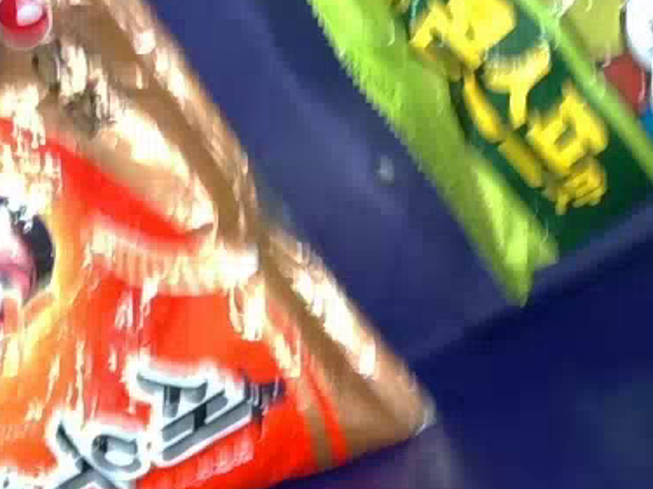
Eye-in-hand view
[request] How far back from the lens is pixel x=533, y=250?
[reply] 189 millimetres
[request] How much farther than pixel x=158, y=416 is pixel x=467, y=344 from the camera?
[reply] 46 millimetres
[request] Length of the straight line joining pixel x=589, y=215 and pixel x=533, y=250?
[reply] 16 millimetres
